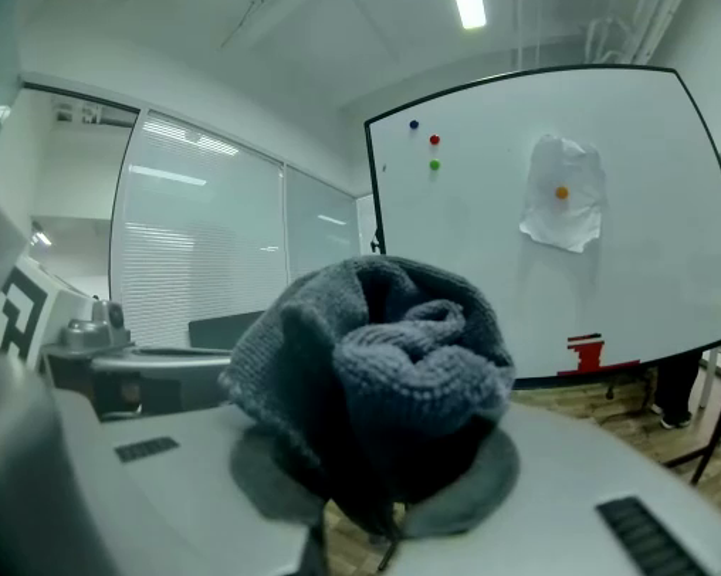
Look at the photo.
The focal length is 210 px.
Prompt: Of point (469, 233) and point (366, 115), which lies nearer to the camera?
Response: point (469, 233)

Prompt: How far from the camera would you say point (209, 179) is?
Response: around 1.31 meters

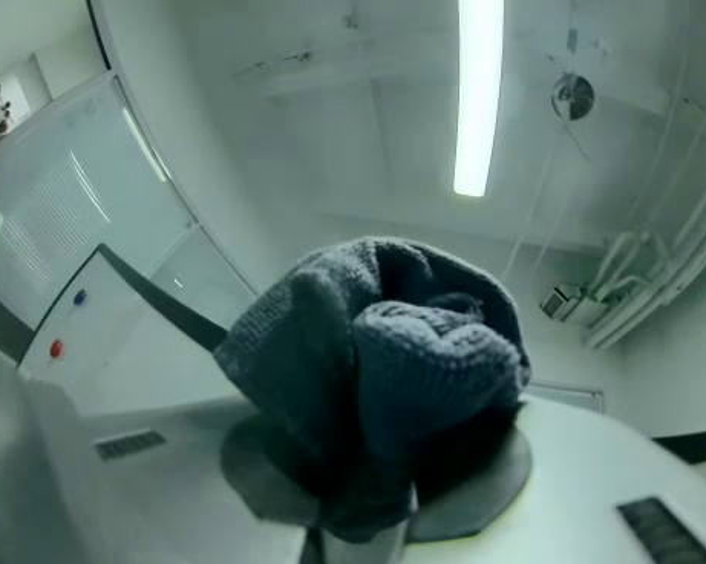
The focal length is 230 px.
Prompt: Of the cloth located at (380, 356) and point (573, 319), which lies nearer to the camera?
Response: the cloth located at (380, 356)

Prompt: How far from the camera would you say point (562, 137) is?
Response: around 1.12 meters

